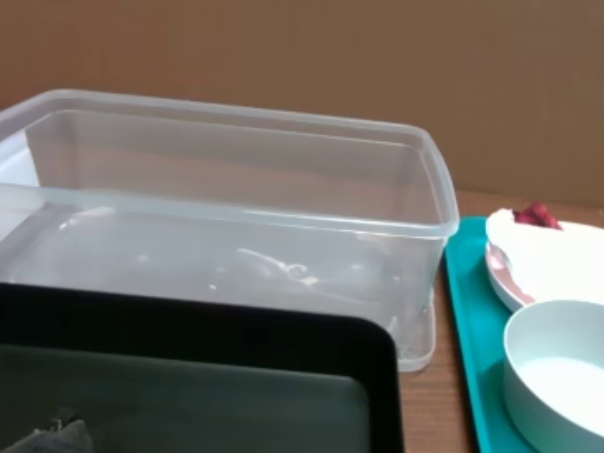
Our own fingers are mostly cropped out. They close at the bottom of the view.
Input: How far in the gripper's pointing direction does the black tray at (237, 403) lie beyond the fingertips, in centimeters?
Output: Something like 16.9 cm.
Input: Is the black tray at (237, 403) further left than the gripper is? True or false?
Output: true
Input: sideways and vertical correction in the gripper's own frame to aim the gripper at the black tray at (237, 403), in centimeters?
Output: Go 6.6 cm to the left and 14.5 cm down.
